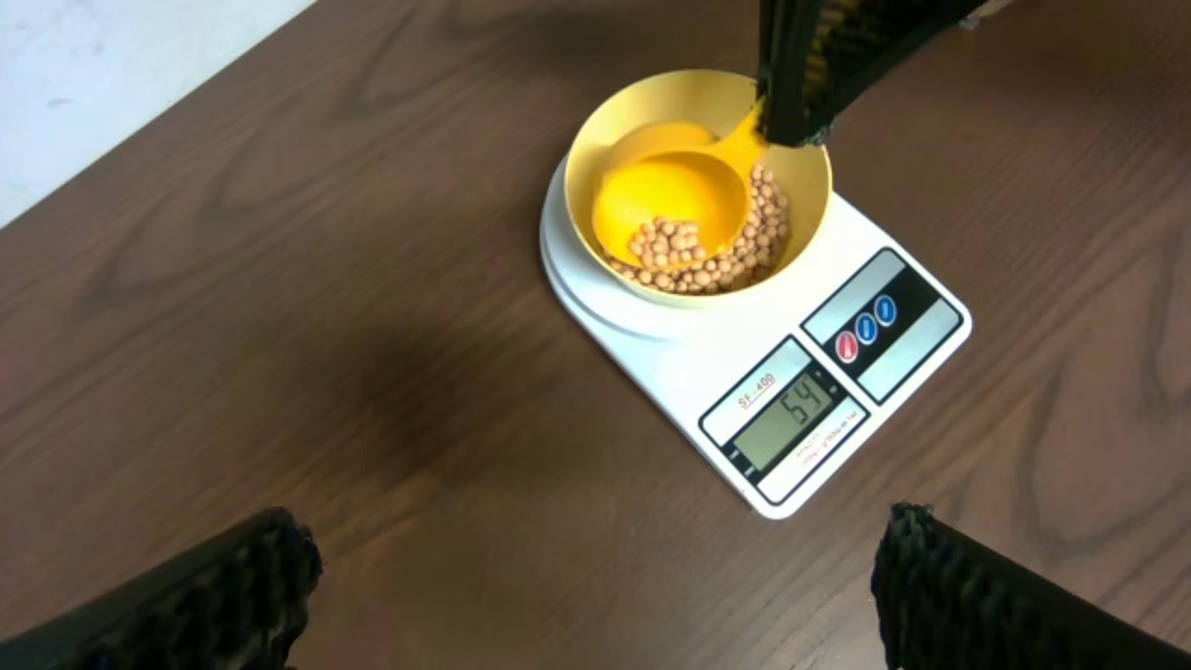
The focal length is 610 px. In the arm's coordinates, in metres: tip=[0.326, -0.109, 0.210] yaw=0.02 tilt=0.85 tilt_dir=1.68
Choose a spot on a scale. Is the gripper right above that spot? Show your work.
Scale: at (847, 235)
Going straight down, the gripper lands at: (641, 571)
Offset right in the picture ~ 0.114 m
Offset up in the picture ~ 0.167 m
Picture right, in the arm's axes = (cos(yaw), sin(yaw)) = (cos(0.02), sin(0.02)) = (1.000, 0.020)
Picture up, in the arm's axes = (-sin(yaw), cos(yaw)) = (-0.020, 1.000)
Move = offset right * picture right + offset up * picture up = 0.114 * (1.000, 0.020) + 0.167 * (-0.020, 1.000) = (0.111, 0.169) m
Target = tip + move = (0.326, -0.109) + (0.111, 0.169) = (0.437, 0.060) m
Distance to move = sqrt(0.111**2 + 0.169**2) = 0.202 m
Lined up (within 0.02 m)? 0.202 >= 0.02, so no
